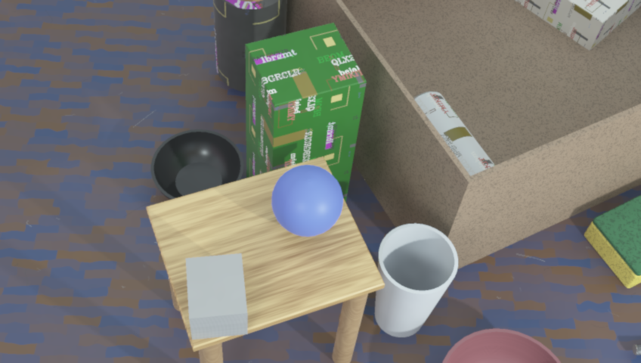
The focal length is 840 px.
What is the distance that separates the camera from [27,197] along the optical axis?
82.8 centimetres

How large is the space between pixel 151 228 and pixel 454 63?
394 mm

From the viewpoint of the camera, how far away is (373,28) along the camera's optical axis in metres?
0.986

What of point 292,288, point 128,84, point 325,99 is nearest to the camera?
point 292,288

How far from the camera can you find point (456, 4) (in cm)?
101.7

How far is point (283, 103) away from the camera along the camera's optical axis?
657 mm

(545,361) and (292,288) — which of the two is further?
(545,361)

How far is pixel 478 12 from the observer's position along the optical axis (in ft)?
3.321

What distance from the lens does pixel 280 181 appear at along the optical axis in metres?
0.619

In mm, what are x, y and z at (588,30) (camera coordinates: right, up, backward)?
(310, 174, -971)

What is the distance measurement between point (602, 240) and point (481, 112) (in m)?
0.195

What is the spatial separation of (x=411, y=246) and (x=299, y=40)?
7.99 inches

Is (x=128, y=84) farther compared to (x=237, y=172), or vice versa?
(x=128, y=84)

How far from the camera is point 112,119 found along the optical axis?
2.917 feet

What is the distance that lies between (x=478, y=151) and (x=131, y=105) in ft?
1.215

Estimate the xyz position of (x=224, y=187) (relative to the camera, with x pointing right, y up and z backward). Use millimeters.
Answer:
(-76, -4, -664)

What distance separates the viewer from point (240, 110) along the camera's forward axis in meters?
0.908
